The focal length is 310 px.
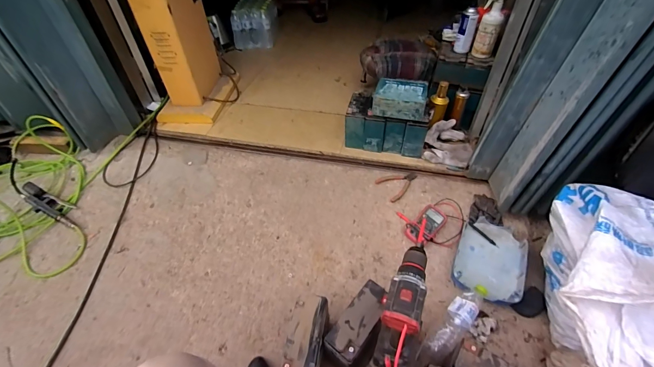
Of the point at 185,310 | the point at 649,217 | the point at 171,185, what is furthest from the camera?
the point at 171,185

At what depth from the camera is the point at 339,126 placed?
135.5 centimetres

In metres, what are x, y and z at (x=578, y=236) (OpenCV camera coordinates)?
(0.563, 0.118, 0.687)

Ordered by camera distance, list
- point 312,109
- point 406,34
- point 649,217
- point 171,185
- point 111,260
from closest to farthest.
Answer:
point 649,217 < point 111,260 < point 171,185 < point 312,109 < point 406,34

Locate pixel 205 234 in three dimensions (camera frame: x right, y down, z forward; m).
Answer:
(-0.416, 0.172, 1.041)

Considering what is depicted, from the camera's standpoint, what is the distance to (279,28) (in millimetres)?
2294

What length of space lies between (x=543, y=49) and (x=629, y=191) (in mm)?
400

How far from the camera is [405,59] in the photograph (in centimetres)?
129.7

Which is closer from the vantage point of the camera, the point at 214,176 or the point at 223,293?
the point at 223,293

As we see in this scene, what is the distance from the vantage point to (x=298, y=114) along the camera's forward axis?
1436 mm

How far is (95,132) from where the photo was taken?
4.155 feet

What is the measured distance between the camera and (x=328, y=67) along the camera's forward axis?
184.2cm

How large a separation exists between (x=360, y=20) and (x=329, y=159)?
1547mm

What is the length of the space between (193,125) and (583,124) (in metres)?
1.393

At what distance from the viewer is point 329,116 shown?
4.664 ft

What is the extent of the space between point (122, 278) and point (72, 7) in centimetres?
94.7

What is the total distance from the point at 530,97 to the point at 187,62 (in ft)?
4.093

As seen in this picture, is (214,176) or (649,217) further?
(214,176)

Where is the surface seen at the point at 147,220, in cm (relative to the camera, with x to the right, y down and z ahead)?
(-64.6, 13.3, 109.6)

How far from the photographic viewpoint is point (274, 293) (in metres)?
0.908

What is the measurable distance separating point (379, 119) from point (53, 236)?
1.230m

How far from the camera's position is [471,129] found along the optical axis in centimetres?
123.0

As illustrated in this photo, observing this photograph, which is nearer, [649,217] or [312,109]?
[649,217]
